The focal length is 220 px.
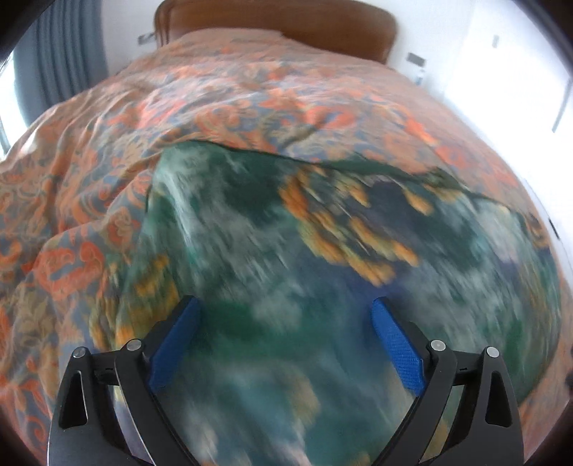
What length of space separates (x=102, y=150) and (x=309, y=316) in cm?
33.7

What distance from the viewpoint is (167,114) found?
10.56 inches

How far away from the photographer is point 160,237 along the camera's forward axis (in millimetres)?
120

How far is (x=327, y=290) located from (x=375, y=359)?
47mm

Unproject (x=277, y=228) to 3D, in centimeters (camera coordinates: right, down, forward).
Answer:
(-0.4, -0.5, 12.9)

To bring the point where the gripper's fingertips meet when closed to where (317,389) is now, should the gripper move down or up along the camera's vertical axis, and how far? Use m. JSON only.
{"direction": "down", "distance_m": 0.038}

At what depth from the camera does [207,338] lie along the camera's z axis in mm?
99

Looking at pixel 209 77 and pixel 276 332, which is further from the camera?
pixel 209 77

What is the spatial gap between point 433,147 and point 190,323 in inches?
17.85

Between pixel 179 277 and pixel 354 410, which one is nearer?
pixel 354 410

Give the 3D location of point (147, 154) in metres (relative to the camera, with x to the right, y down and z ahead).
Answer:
(-0.157, -0.094, 0.206)

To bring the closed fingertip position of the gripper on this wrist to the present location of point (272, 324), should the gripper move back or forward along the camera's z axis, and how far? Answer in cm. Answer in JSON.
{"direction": "back", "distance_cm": 2.5}

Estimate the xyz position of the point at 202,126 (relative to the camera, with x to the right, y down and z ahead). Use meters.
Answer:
(-0.102, -0.137, 0.238)

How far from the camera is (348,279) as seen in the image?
11.7 cm

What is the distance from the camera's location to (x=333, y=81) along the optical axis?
52.2 cm

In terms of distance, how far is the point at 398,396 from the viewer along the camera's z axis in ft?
0.270

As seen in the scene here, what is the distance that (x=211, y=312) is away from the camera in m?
0.106

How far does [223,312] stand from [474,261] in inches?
7.22

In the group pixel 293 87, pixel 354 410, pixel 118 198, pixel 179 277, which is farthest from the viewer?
pixel 293 87

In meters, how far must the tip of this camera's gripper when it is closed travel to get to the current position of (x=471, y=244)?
0.158

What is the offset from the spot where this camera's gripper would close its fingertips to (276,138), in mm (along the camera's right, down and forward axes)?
(-10, -160, 132)

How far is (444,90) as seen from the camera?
1.283 m

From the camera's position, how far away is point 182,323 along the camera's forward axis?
0.084 meters

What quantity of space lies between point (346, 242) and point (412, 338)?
2.73 inches

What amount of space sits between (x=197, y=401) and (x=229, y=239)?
9.1cm

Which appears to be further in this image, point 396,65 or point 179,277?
point 396,65

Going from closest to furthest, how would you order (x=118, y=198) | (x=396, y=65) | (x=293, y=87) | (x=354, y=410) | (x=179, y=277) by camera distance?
(x=354, y=410) < (x=179, y=277) < (x=118, y=198) < (x=293, y=87) < (x=396, y=65)
